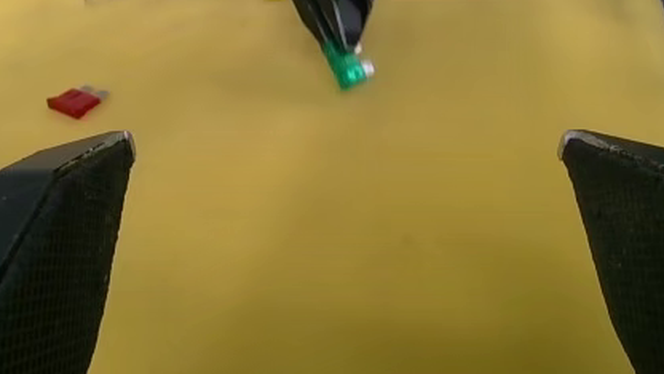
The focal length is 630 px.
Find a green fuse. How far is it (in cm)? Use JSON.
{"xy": [350, 71], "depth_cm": 23.7}
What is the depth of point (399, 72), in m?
0.236
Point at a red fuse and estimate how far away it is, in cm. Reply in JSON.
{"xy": [74, 103], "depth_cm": 25.2}
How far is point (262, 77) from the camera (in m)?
0.247
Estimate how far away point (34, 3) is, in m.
0.349
